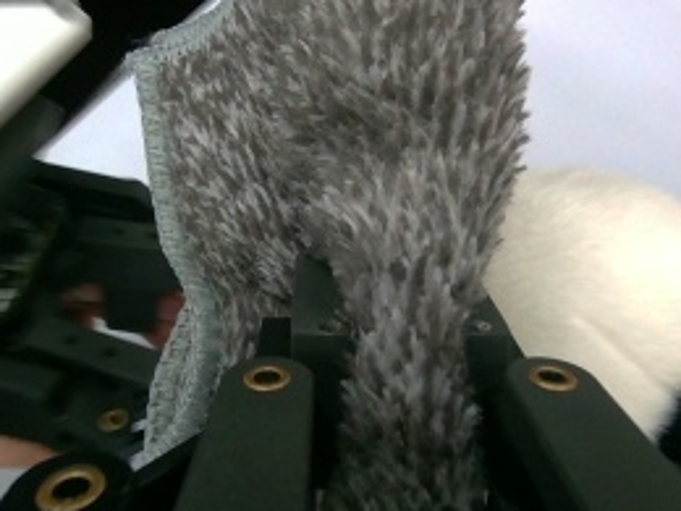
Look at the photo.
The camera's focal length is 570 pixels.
depth check: pixel (454, 250) vs pixel (629, 127), which is farther Answer: pixel (629, 127)
How far does the camera sit from pixel (506, 142)? Answer: 0.086m
How far is pixel (567, 27) away from pixel (124, 362)? Answer: 0.283m
what is distance of pixel (567, 27) to the camera Answer: 0.306m
Work out how far pixel (412, 229) is from pixel (454, 250). Answer: 0.007m
Which is the more faraway one, pixel (412, 229) or pixel (124, 362)? Answer: pixel (124, 362)
So how far away from us is pixel (263, 145) in this picture? Answer: 0.113m
So how far is pixel (629, 127) from pixel (263, 145)? Answer: 0.223m
